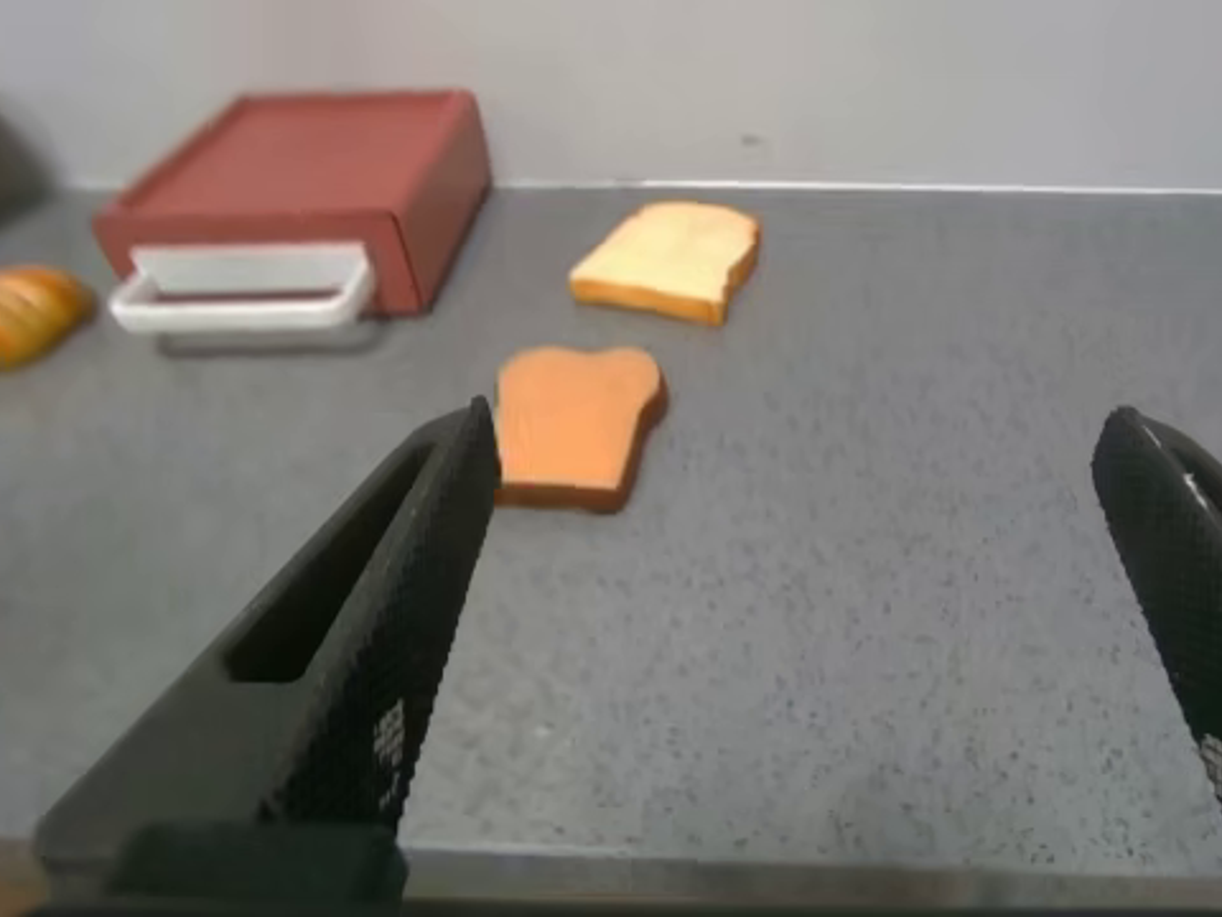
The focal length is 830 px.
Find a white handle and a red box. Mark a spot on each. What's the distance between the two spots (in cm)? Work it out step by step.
White handle: pixel (192, 271), depth ~ 53.1 cm
Red box: pixel (327, 166), depth ~ 57.7 cm
Offset in the image plane ~ 10.6 cm
Depth offset = 57.7 - 53.1 = 4.6 cm
Straight-line distance = sqrt(offset in the image plane**2 + depth offset**2) = sqrt(10.6**2 + 4.6**2) = 11.6 cm
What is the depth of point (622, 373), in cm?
48.1
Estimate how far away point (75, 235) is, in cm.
67.0
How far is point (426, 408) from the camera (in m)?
0.495
